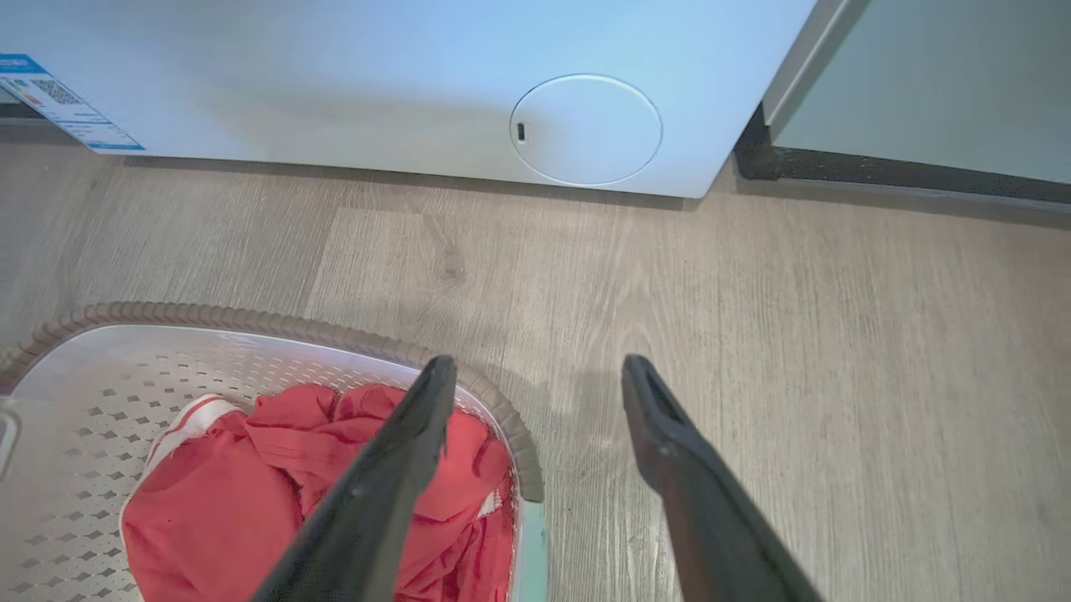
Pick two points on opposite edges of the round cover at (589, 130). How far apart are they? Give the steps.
True size ≈ 10.7 cm
Opposite edges: (511, 130), (661, 130)
Size in the image = 661 - 511 = 150 px
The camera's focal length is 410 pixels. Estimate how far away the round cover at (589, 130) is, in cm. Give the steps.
Distance = focal length × true size / size in the image = 410 × 10.7 / 150 = 29.2 cm
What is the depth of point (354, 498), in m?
0.068
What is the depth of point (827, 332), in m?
0.355
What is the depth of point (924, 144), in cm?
28.9
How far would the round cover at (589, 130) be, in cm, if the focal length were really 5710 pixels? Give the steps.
Distance = focal length × true size / size in the image = 5710 × 10.7 / 150 = 407.3 cm
